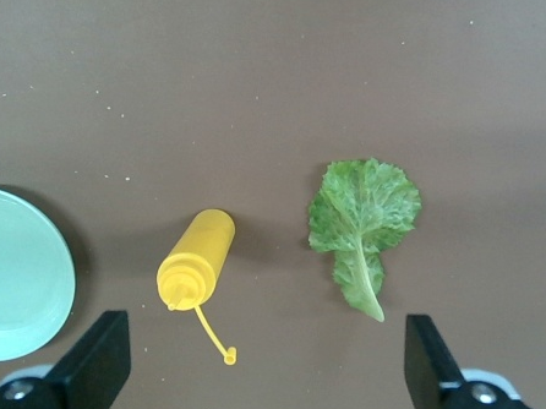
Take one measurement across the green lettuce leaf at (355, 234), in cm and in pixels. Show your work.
Real size ≈ 13.8 cm
Edges: (339, 284), (379, 163)
Apparent size = √((379 − 339)² + (284 − 163)²) = 127 px
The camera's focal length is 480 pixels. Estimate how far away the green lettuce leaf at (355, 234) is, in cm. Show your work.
Distance = focal length × real size / apparent size = 480 × 13.8 / 127 = 52.2 cm
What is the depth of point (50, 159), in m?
0.503
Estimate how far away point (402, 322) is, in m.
0.542
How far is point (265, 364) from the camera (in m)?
0.549
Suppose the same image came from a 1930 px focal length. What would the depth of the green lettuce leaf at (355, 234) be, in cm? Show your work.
Distance = focal length × real size / apparent size = 1930 × 13.8 / 127 = 209.7 cm
